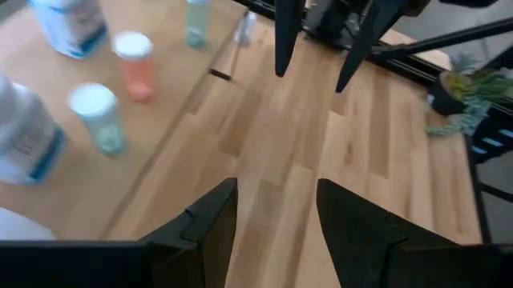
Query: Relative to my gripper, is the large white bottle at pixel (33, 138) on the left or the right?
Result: Left.
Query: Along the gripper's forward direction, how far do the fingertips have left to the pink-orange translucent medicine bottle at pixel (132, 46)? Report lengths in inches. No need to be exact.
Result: 5 in.
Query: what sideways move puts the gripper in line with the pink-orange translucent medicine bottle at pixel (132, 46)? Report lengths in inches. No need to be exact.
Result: Left: 4 in.
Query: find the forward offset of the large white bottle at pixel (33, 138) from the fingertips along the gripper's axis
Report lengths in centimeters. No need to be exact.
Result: 7 cm.
